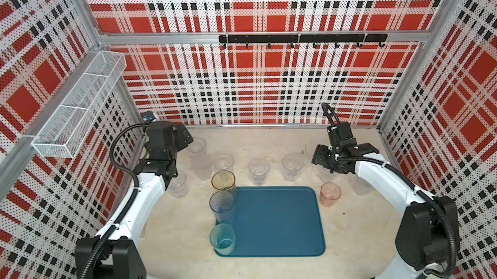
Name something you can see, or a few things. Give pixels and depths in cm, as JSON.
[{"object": "green textured plastic cup", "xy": [222, 237], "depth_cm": 87.1}, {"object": "blue frosted plastic cup", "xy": [222, 202], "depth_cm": 89.3}, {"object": "frosted clear plastic cup", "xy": [201, 162], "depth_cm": 99.2}, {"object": "white wire mesh basket", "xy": [63, 135], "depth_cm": 69.4}, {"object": "clear cup beside frosted", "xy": [223, 161], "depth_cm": 106.5}, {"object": "black hook rail", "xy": [268, 39], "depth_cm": 89.7}]
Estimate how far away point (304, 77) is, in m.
1.081
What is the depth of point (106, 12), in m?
0.859
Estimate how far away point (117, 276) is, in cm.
41.7
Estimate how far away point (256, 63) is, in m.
1.025
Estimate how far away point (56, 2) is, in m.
0.740
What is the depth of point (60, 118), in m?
0.707
